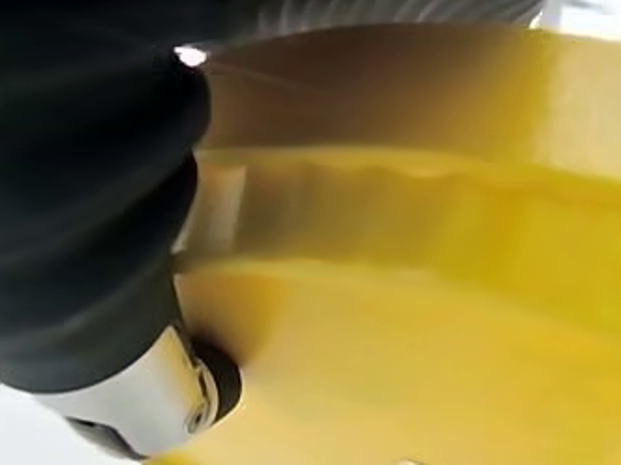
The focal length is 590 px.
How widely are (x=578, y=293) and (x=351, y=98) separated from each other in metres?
0.038

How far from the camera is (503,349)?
4.11 inches

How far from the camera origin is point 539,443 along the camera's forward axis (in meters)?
0.121

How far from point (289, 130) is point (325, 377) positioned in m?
0.065

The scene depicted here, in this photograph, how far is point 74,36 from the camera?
53 millimetres

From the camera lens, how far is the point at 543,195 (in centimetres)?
7.1

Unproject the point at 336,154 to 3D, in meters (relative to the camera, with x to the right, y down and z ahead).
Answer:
(0.003, -0.010, 0.077)

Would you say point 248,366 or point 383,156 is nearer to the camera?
point 383,156

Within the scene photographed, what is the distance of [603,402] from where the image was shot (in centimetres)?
10.5

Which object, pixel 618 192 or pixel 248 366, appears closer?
pixel 618 192

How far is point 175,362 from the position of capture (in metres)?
0.092

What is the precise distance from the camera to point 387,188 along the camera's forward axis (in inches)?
2.97

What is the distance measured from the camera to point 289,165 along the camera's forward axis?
8.1 centimetres

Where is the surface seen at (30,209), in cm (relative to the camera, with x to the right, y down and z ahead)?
(-2.6, -0.2, 5.7)

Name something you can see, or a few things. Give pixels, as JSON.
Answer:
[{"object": "plate", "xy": [606, 424]}]

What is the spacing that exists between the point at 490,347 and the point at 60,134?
0.080 metres

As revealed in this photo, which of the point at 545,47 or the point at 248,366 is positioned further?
the point at 248,366

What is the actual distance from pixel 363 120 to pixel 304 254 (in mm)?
19
